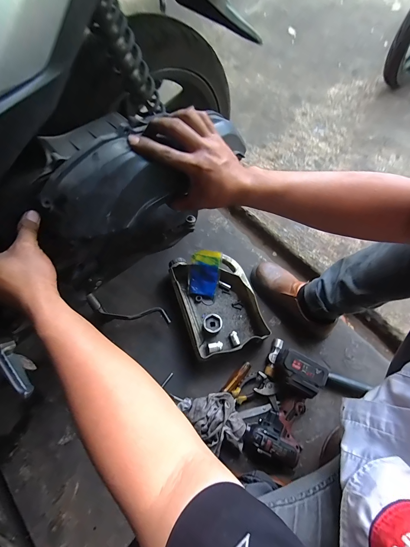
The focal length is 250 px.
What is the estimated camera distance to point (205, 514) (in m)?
0.173

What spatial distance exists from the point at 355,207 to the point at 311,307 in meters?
0.369

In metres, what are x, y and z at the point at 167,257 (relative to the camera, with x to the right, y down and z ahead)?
(-0.126, -0.054, 0.853)

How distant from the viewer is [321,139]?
3.754 feet

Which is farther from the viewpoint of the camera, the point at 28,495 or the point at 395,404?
the point at 28,495

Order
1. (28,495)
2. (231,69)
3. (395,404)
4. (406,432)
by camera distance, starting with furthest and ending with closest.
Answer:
(231,69) → (28,495) → (395,404) → (406,432)

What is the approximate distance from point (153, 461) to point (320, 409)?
0.609 meters

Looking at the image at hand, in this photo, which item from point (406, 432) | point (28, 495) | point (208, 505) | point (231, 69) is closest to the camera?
point (208, 505)

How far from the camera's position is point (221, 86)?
57.0 cm

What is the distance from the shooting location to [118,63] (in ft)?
1.145

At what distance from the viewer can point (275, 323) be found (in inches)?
29.81

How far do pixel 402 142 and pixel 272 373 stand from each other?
118.0 cm

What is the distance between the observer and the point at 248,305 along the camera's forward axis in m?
0.775

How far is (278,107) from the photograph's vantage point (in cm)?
125.0

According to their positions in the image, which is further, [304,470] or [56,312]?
[304,470]

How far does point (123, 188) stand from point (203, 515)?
32.0 centimetres

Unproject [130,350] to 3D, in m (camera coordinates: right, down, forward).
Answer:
(-0.212, 0.219, 0.711)

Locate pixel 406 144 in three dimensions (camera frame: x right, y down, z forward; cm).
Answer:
(89.1, -57.0, 110.7)

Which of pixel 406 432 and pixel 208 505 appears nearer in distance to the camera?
pixel 208 505

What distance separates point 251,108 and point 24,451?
5.040 ft

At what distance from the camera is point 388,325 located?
2.633ft

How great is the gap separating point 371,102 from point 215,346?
1405mm

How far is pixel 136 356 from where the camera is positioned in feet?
2.308
